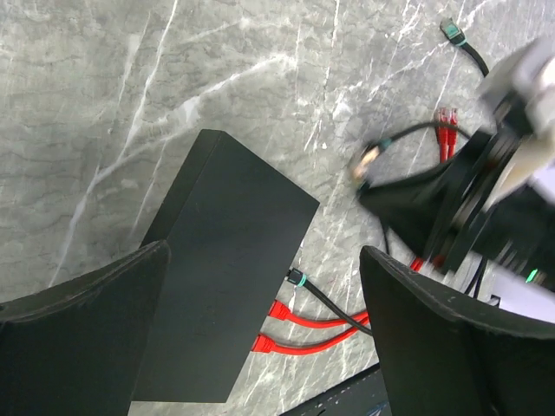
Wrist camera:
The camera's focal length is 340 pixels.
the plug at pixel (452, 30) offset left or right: Right: 19.7 cm
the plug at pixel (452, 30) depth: 37.3 cm
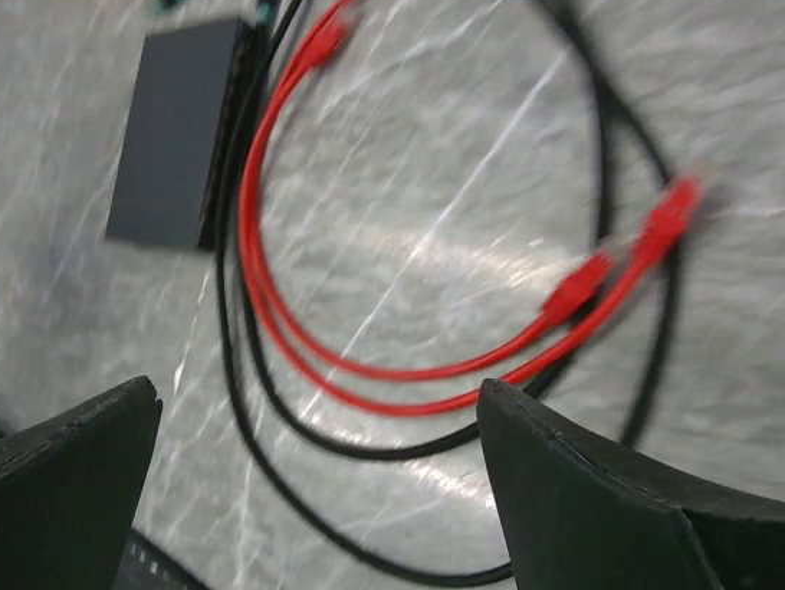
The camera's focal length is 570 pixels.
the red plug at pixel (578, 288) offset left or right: Right: 10.8 cm
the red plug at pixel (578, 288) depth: 23.9 cm
